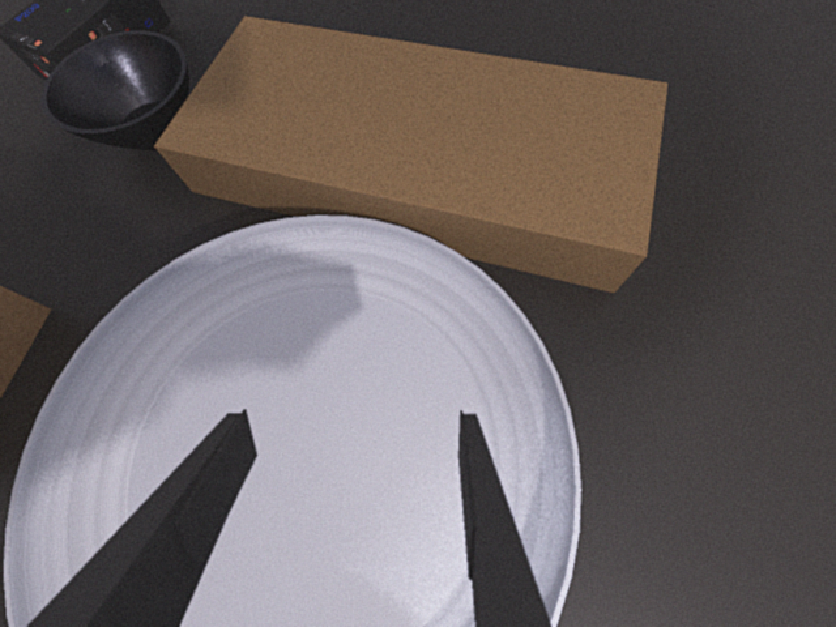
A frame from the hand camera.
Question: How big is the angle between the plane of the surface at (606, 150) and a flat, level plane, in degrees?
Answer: 0

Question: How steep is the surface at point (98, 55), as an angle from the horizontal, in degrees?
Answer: 68

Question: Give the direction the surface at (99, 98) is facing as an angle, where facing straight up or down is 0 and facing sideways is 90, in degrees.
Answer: 55

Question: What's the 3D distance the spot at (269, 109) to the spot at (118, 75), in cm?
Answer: 13

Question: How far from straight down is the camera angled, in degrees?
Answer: 23

